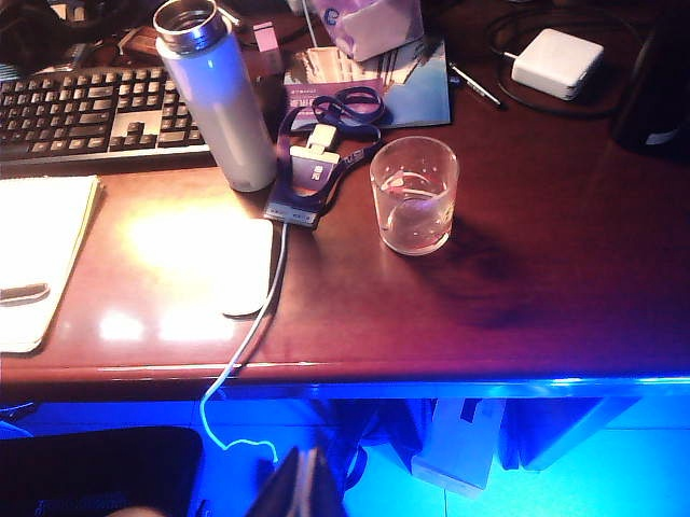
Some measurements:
The cup at (413,171) is at a depth of 47.5 cm.
The actual distance between the lanyard badge at (313,171) and the keyboard at (94,113) is close to 29.8 cm.
The picture puts the keyboard at (94,113) at a depth of 61.9 cm.
The span of the cup at (413,171) from edge to edge is 7.3 cm.
From the viewpoint of this photo, the white bottle at (197,47) is 41.6 cm away.
The physical length of the cup at (413,171) comes to roughly 11.5 cm.
